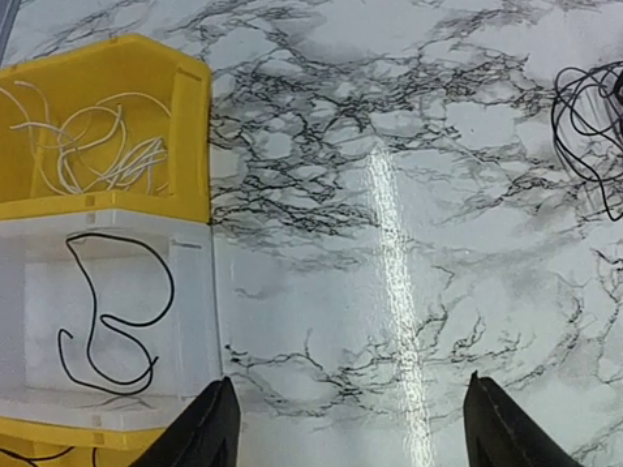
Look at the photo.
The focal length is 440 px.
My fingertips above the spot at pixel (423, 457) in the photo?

Yes

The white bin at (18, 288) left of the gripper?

Yes

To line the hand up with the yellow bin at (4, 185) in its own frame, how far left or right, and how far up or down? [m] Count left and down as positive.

0.260, 0.030

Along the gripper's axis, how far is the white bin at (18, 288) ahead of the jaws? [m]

0.142

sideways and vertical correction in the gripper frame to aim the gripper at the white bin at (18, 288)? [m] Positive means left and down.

0.253, 0.103

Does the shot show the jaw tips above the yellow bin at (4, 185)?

No

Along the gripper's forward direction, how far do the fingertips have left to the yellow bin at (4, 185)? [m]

0.173

